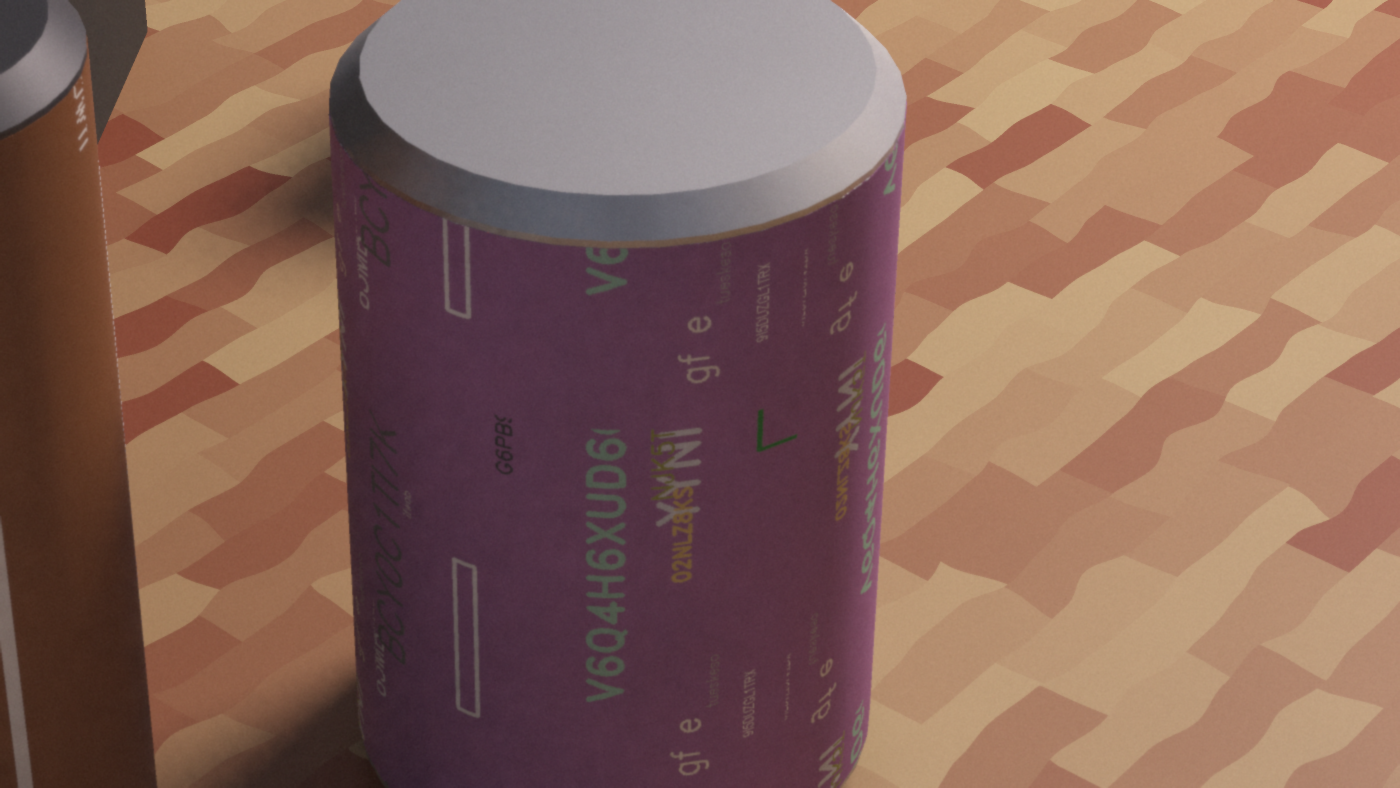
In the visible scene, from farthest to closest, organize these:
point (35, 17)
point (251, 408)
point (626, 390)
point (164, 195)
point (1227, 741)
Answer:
point (164, 195) → point (251, 408) → point (1227, 741) → point (626, 390) → point (35, 17)

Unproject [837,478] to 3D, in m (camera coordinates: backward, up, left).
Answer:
(-0.442, -0.011, -0.018)

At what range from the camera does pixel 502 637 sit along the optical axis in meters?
0.442

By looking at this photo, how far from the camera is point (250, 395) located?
564 millimetres

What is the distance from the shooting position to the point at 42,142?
38.2 cm

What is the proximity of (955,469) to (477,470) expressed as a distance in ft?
0.459

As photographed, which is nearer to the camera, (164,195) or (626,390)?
(626,390)

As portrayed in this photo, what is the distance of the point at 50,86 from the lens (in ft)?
1.256

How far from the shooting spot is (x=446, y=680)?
45.2 centimetres

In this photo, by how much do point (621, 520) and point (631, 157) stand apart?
4.7 centimetres

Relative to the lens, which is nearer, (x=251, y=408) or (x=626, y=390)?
(x=626, y=390)

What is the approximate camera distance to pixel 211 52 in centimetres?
66.1

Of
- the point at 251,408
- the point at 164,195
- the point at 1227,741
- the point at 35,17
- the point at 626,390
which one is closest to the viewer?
the point at 35,17

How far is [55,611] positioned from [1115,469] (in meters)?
0.201

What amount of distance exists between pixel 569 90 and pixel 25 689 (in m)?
0.100

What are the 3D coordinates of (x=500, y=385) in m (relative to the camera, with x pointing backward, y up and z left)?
(-0.420, 0.001, 0.025)

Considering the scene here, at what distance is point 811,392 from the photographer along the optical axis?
16.89 inches

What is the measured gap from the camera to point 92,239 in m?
0.399

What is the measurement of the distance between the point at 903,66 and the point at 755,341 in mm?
252

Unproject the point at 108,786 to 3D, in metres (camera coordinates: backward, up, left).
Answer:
(-0.436, -0.050, 0.076)

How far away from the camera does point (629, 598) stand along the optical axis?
0.435 m

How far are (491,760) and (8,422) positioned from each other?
92 millimetres
